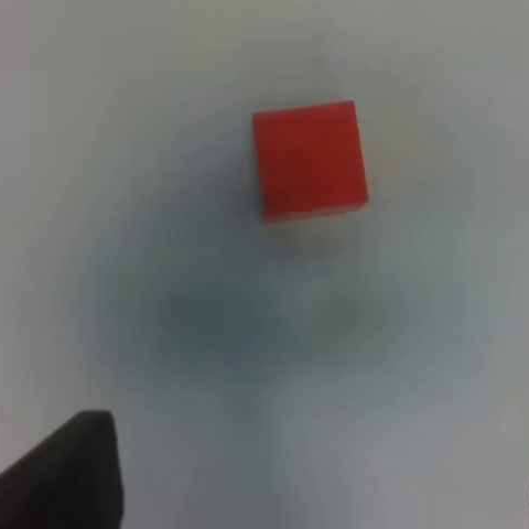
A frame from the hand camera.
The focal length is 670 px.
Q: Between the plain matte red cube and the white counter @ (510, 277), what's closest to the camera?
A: The plain matte red cube is in front.
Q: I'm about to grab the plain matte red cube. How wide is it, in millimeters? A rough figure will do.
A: It measures about 41 mm.
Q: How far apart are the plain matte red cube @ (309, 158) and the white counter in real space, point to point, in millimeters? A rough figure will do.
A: My estimate is 110 mm.
